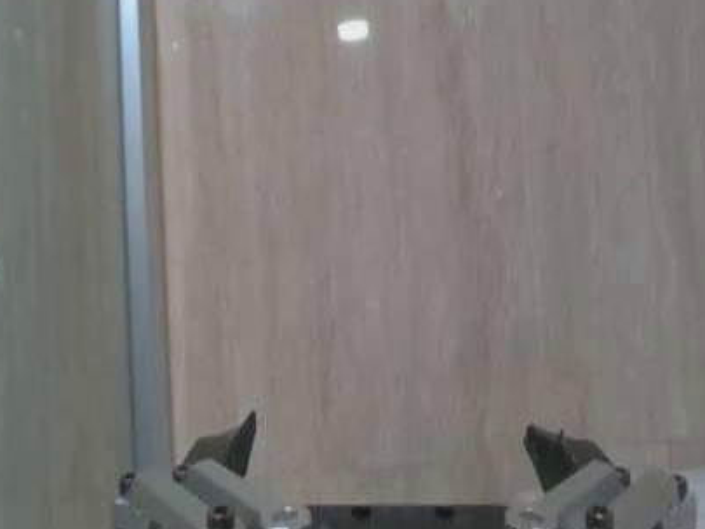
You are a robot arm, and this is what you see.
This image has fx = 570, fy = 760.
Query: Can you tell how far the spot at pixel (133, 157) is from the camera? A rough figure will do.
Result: About 66 centimeters.
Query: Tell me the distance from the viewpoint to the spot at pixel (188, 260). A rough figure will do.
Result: About 69 centimeters.
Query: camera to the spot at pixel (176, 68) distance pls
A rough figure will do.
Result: About 72 centimeters.
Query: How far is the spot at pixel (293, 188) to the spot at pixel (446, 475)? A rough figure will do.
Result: About 31 centimeters.
